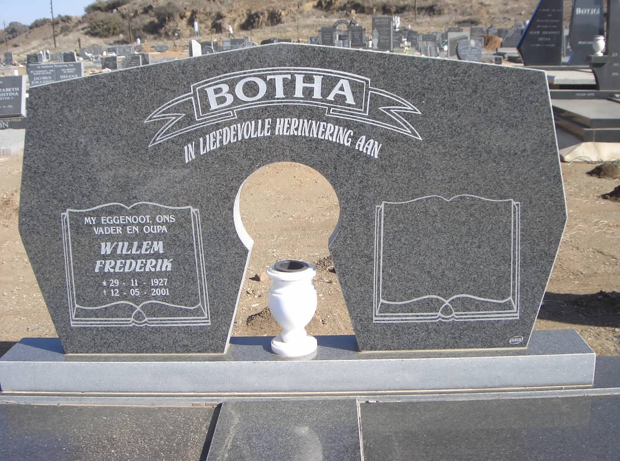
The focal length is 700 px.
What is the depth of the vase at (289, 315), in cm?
203.0
